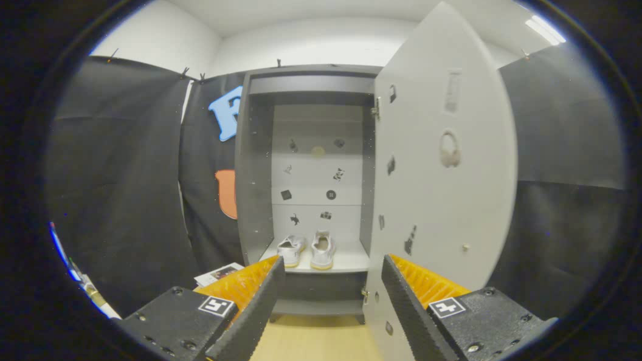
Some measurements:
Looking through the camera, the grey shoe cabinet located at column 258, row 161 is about 59.6 cm away.
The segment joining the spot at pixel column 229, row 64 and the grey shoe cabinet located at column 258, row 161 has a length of 126.8 cm.
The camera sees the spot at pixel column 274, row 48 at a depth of 115.1 cm.
